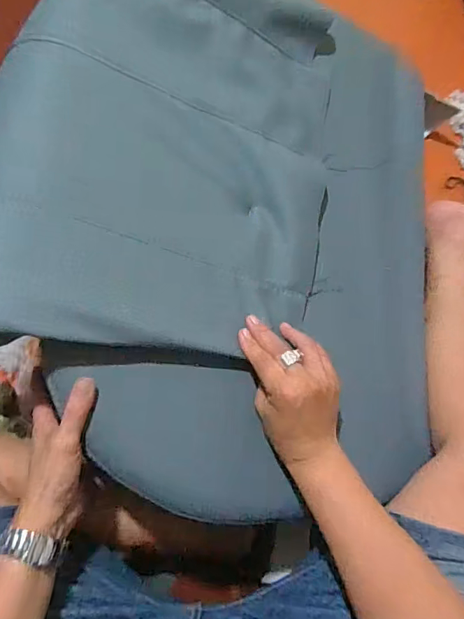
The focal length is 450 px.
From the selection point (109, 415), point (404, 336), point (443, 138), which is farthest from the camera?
point (443, 138)

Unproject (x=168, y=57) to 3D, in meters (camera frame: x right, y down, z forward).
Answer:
(-0.076, -0.299, 0.514)

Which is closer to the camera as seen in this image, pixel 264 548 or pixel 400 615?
pixel 400 615

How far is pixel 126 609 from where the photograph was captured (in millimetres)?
457

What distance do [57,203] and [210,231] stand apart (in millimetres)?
167

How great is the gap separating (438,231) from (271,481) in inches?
18.51

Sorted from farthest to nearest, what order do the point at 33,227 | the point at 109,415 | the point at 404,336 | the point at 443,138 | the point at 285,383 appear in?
the point at 443,138 > the point at 404,336 > the point at 109,415 > the point at 285,383 > the point at 33,227

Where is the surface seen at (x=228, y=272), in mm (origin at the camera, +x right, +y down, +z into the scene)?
(-5, -44, 514)

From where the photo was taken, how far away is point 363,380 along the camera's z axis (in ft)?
2.046

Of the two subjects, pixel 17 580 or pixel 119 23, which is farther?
pixel 119 23

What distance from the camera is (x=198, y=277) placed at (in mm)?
500

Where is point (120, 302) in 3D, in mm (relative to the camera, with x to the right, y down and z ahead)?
(-115, -9, 462)

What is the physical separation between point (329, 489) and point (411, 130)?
534 mm

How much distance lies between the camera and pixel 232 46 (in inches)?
21.60

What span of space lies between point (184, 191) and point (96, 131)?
0.111 metres

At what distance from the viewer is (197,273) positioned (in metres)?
0.499

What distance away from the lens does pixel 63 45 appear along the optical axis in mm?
470

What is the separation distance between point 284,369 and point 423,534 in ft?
0.702

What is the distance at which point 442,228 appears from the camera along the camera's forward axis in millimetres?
721

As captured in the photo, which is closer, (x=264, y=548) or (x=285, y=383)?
(x=285, y=383)

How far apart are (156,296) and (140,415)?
152 millimetres

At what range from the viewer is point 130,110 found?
483 mm

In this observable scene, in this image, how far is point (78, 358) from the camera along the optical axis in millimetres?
460
